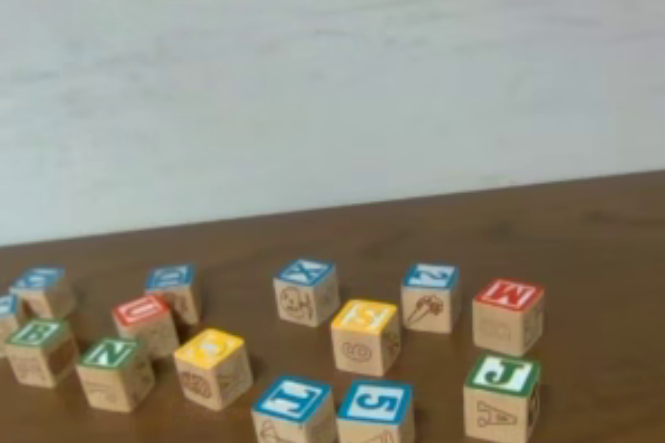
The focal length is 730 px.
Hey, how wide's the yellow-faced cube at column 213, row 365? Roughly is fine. 4cm
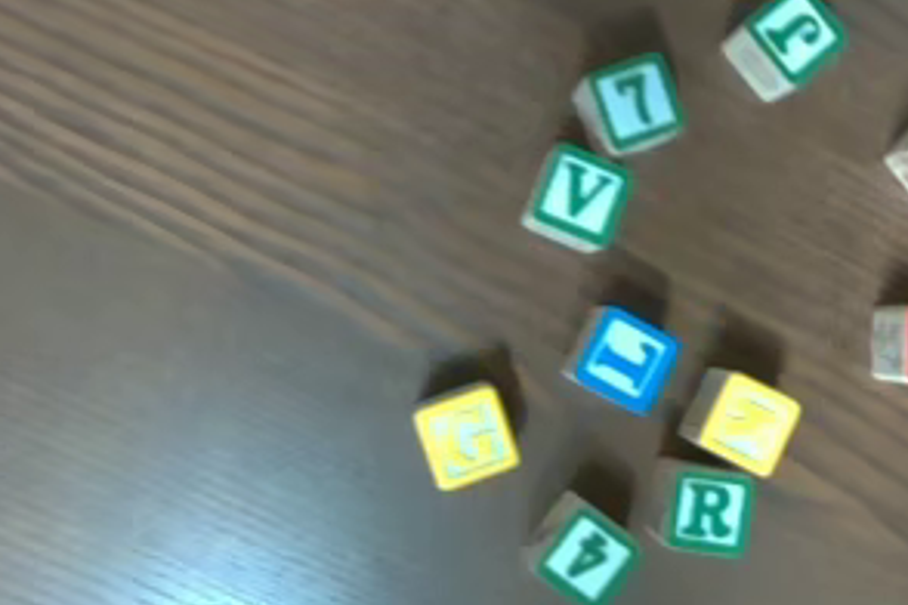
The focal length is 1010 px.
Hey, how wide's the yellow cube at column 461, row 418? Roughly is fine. 3cm
